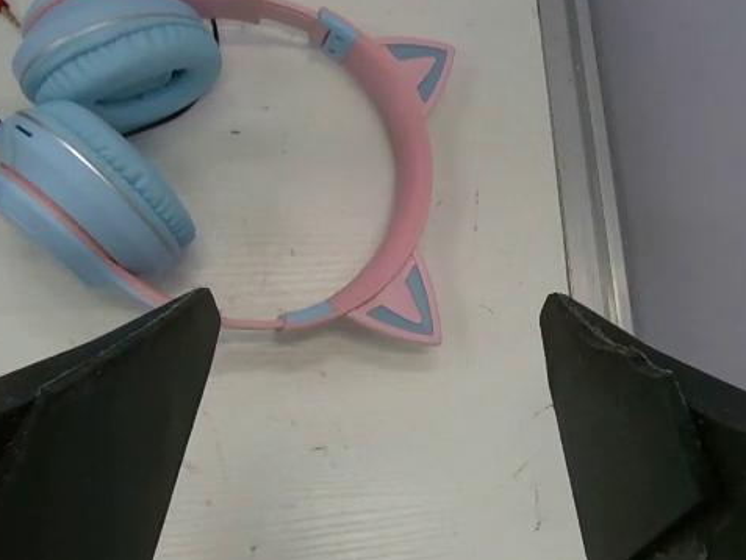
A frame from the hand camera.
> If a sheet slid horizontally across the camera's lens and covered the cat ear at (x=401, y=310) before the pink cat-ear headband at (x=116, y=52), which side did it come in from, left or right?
right
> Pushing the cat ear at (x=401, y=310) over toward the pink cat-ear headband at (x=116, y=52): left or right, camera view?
left
